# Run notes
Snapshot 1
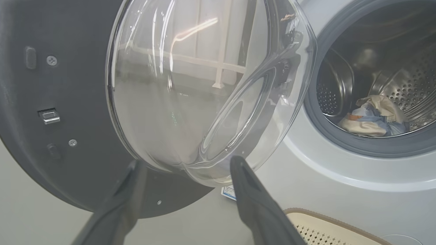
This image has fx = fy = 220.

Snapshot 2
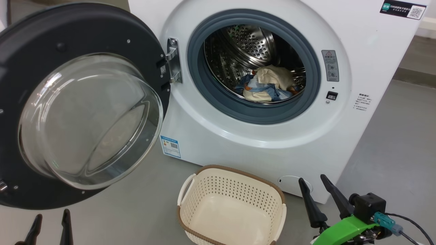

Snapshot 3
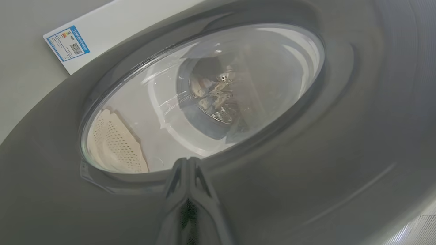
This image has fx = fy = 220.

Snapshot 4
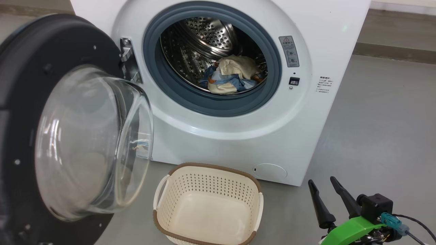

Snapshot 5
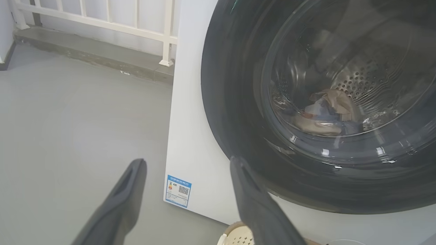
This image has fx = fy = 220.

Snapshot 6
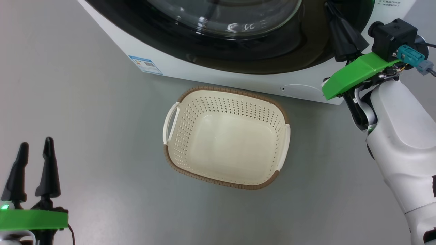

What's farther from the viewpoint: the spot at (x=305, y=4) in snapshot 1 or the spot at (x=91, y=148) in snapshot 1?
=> The spot at (x=305, y=4) in snapshot 1.
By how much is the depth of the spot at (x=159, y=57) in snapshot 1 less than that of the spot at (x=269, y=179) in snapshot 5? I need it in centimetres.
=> 21.5 cm.
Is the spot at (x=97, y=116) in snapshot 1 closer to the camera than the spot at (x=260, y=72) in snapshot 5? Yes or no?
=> Yes.
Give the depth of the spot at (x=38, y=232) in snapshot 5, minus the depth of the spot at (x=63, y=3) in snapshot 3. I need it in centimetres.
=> -11.7 cm.
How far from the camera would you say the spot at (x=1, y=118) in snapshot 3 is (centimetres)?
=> 40.2 cm.
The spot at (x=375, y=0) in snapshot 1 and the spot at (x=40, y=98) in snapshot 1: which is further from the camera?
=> The spot at (x=375, y=0) in snapshot 1.
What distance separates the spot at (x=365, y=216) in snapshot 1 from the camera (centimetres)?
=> 52.1 cm.
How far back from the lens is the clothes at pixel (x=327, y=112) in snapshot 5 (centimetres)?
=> 44.7 cm.
